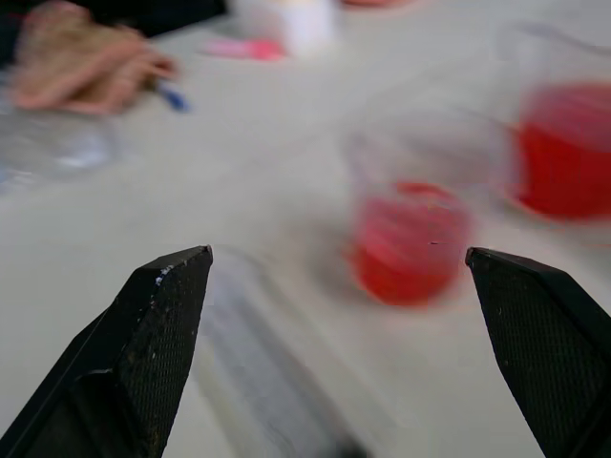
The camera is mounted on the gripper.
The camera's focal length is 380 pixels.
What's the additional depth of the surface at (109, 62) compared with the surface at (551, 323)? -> 367 mm
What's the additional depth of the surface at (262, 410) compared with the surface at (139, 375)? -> 120 mm
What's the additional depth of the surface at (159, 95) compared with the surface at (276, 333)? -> 248 mm
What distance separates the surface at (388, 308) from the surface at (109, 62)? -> 430 mm
